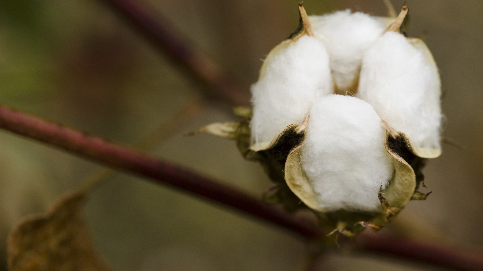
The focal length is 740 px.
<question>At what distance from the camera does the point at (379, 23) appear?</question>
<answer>I'd say 6.7 in.</answer>
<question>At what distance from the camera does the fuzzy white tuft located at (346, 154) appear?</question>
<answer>I'd say 6.2 in.</answer>
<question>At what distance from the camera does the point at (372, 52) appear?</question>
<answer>I'd say 6.4 in.</answer>
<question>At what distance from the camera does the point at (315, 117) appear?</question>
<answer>I'd say 6.1 in.</answer>
